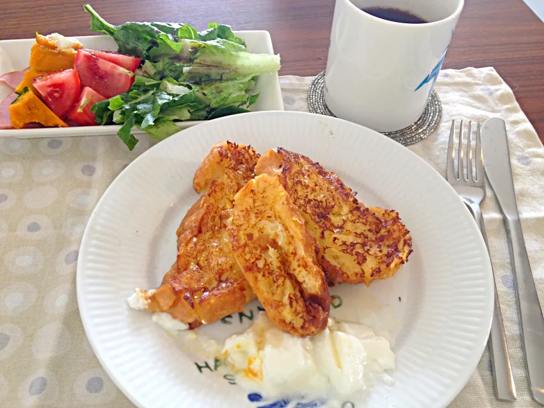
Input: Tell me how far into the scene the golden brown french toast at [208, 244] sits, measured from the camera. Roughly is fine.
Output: I'd say 33 cm.
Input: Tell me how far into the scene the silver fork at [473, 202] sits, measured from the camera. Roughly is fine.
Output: I'd say 37 cm.
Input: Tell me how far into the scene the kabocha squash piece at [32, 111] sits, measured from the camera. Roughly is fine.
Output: I'd say 38 cm.
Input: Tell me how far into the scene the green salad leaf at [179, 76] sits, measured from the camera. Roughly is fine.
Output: I'd say 42 cm.
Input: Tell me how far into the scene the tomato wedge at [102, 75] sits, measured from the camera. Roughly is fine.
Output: I'd say 40 cm.
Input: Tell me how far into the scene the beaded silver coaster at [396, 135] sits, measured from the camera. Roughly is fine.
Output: I'd say 41 cm.
